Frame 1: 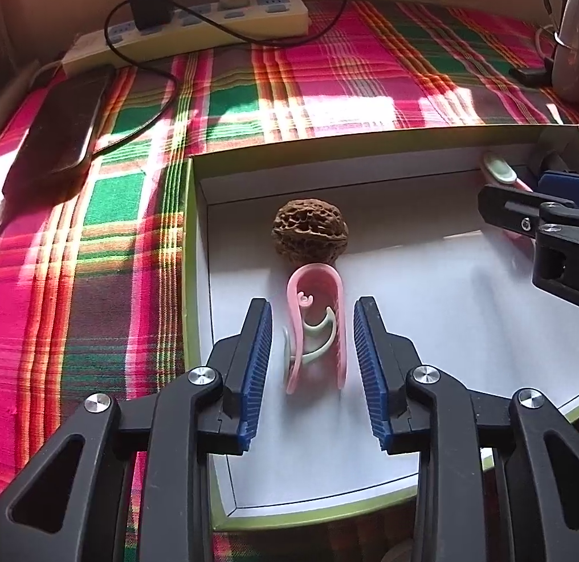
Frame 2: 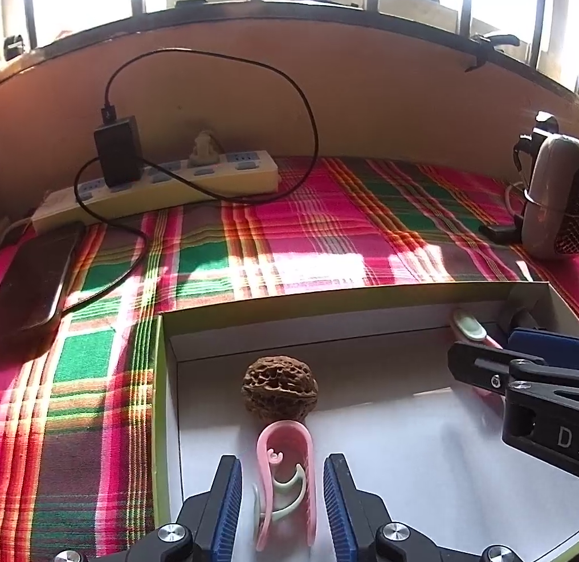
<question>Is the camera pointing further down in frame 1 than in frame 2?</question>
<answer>Yes.</answer>
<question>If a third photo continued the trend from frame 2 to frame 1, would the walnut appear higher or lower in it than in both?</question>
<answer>Higher.</answer>
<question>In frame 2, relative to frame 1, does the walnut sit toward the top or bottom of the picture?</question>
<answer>Bottom.</answer>
